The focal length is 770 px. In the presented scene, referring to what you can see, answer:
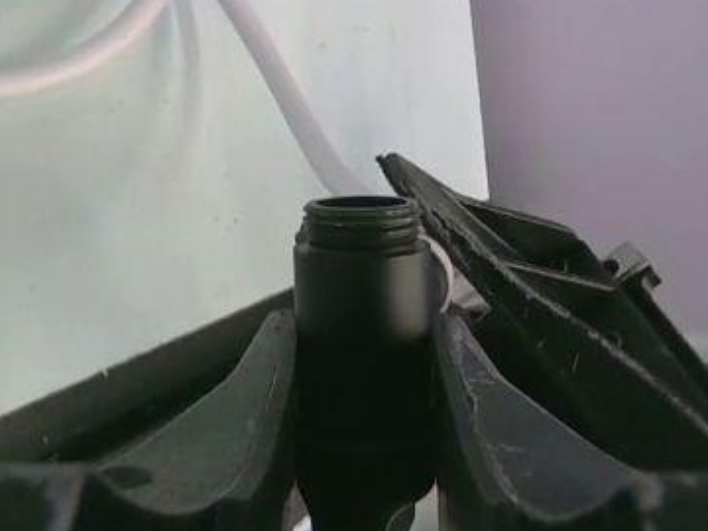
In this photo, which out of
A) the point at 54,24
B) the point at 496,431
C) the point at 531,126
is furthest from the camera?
the point at 531,126

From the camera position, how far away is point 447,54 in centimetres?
72.8

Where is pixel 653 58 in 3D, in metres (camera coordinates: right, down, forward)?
(0.304, -0.210, 0.756)

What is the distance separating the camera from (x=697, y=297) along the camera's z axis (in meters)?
0.788

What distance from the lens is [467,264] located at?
0.198 metres

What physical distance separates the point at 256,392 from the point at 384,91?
54.9 cm

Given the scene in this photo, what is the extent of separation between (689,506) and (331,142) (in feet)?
1.788

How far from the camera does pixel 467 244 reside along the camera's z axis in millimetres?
198

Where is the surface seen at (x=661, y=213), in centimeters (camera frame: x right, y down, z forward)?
(32.1, -5.4, 78.7)

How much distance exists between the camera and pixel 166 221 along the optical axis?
0.440 meters

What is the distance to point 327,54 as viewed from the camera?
0.566 metres

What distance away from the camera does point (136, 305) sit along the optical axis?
1.392 feet

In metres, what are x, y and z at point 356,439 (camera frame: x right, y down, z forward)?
(0.001, 0.029, 0.129)

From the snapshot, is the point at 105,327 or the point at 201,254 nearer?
the point at 105,327

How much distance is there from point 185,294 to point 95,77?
0.434 ft

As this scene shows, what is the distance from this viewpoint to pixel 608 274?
0.235 m

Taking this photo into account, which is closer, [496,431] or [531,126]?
[496,431]

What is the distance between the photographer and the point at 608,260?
0.251 m

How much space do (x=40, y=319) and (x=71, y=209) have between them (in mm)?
56

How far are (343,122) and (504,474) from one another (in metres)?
0.519

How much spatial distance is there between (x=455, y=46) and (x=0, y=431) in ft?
1.788

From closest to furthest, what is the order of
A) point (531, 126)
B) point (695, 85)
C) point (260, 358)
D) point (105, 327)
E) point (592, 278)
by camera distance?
point (260, 358) < point (592, 278) < point (105, 327) < point (695, 85) < point (531, 126)

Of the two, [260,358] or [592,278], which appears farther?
[592,278]
